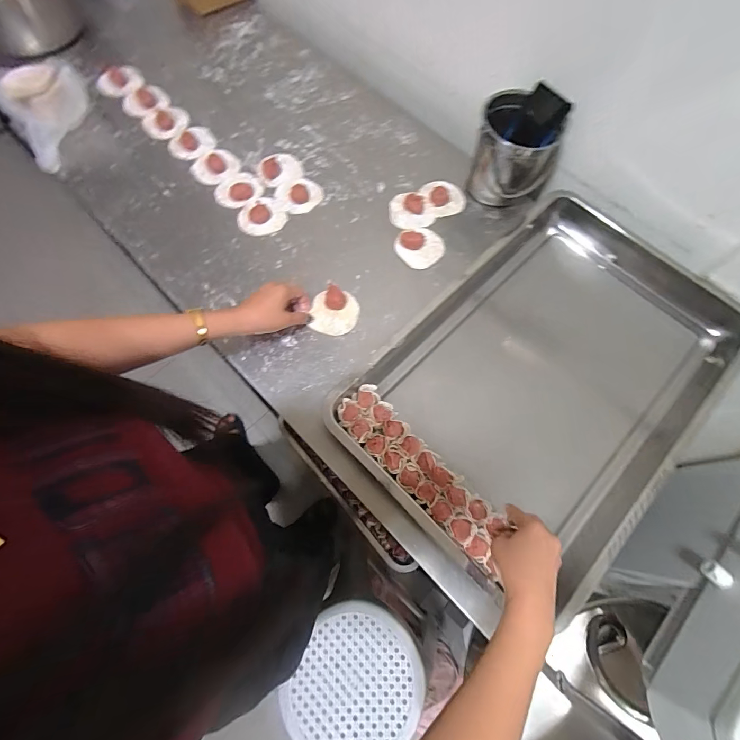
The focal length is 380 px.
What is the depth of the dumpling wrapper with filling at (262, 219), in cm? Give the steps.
Edge pixels: (237, 218), (288, 218)
Real span ≈ 9.1 cm
Apparent span = 288 - 237 = 51 px
Distance = focal length * real span / apparent span = 380 * 9.1 / 51 = 67.8 cm
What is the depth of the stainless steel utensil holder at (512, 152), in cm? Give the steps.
Edge pixels: (539, 81), (504, 207)
Real span ≈ 22.5 cm
Apparent span = sqrt((539 - 504)^2 + (207 - 81)^2) = 131 px
Distance = focal length * real span / apparent span = 380 * 22.5 / 131 = 65.3 cm
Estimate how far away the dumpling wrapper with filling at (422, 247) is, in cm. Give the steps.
Edge pixels: (394, 249), (445, 249)
Real span ≈ 8.9 cm
Apparent span = 445 - 394 = 51 px
Distance = focal length * real span / apparent span = 380 * 8.9 / 51 = 66.3 cm
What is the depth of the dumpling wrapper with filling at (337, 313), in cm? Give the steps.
Edge pixels: (309, 310), (360, 310)
Real span ≈ 8.1 cm
Apparent span = 360 - 309 = 51 px
Distance = focal length * real span / apparent span = 380 * 8.1 / 51 = 60.4 cm
